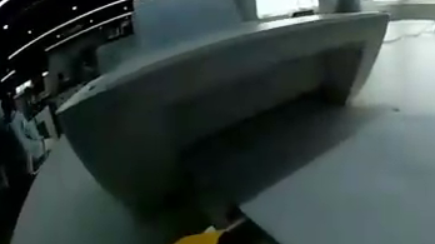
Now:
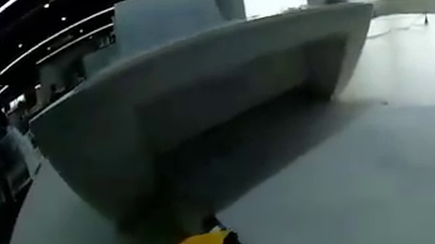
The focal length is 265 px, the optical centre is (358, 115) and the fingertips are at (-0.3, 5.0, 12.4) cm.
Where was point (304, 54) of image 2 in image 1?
[322, 60]
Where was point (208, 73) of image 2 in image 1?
[235, 76]
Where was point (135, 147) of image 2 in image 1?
[159, 142]
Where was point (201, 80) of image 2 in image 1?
[229, 83]
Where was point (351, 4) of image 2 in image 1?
[370, 14]
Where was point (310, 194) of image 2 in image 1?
[328, 192]
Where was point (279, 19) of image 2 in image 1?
[302, 28]
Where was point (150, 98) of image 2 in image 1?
[174, 97]
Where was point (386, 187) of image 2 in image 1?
[396, 187]
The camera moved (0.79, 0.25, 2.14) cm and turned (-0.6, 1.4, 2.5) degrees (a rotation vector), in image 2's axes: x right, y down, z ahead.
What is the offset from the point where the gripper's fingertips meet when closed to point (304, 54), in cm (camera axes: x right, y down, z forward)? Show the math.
In image 1: (322, 60)
Lens distortion: small
With the camera's turn undone = (322, 60) rotated by (0.6, -1.4, -2.5) degrees = (313, 59)
Disparity in x = 313 − 304 = 9 px, too small to triangulate
Estimated depth ≈ 34.4 cm
Right of the camera ≈ -7.3 cm
Down from the camera ≈ -8.2 cm
Offset = (right, down, depth) − fingertips = (-7.3, -8.2, 34.4) − (-0.3, 5.0, 12.4) = (-7.0, -13.2, 22.0) cm
Would the fingertips close on that exact spot? no
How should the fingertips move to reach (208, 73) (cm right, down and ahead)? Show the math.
In image 1: (235, 76)
Lens distortion: too large to triangulate
Estimated depth ≈ 18.6 cm
Right of the camera ≈ -12.1 cm
Down from the camera ≈ -3.4 cm
Offset = (right, down, depth) − fingertips = (-12.1, -3.4, 18.6) − (-0.3, 5.0, 12.4) = (-11.8, -8.4, 6.2) cm
Would the fingertips close on that exact spot? no
